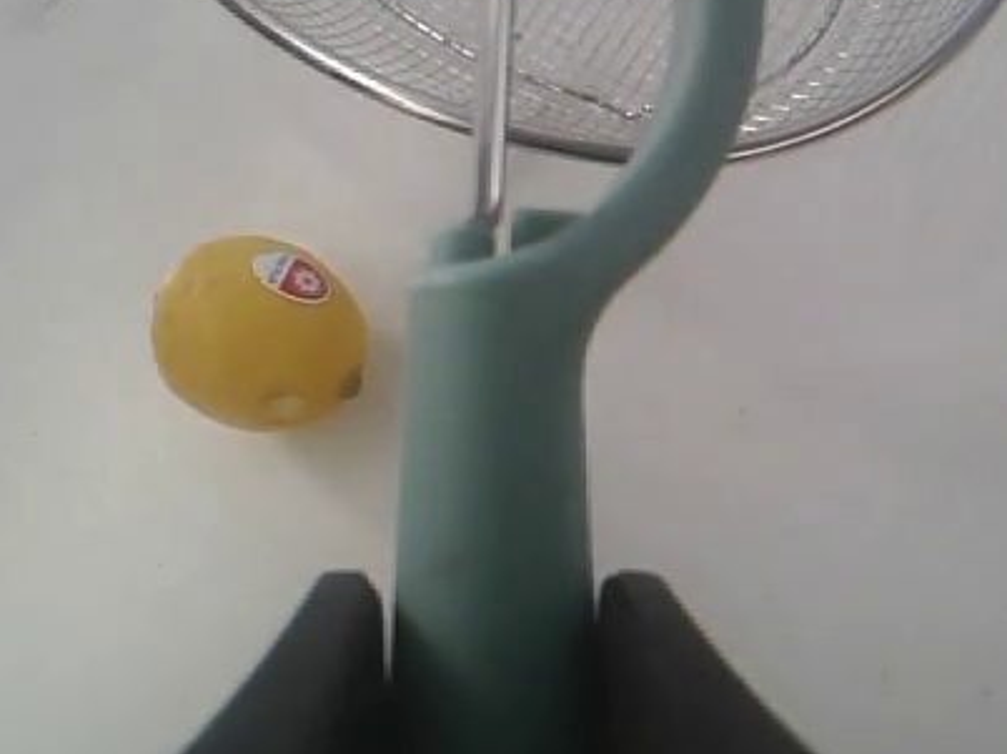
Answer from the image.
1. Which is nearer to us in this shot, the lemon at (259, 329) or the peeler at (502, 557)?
the peeler
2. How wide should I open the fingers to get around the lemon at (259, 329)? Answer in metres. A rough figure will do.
approximately 0.06 m
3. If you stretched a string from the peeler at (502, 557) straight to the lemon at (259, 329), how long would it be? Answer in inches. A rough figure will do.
approximately 9 in
